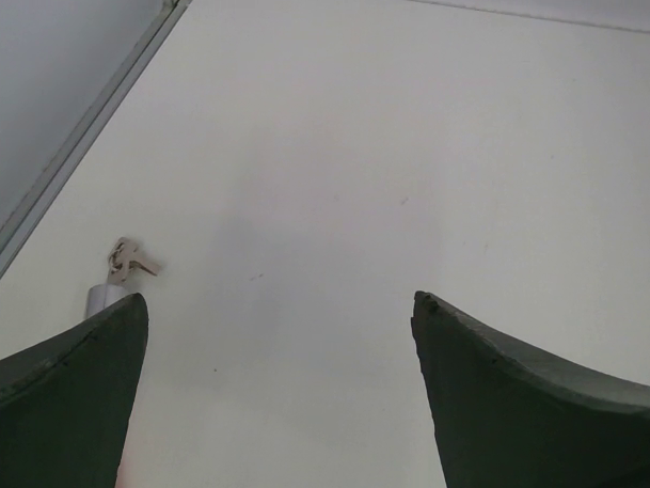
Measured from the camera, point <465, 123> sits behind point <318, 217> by 59 mm.
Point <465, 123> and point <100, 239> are 289 mm apart.
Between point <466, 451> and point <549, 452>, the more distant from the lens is point <466, 451>.
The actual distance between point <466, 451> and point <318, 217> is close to 222 mm.
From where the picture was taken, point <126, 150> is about 342 mm away.
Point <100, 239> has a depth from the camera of 296 mm.
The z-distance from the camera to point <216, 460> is 229 mm.
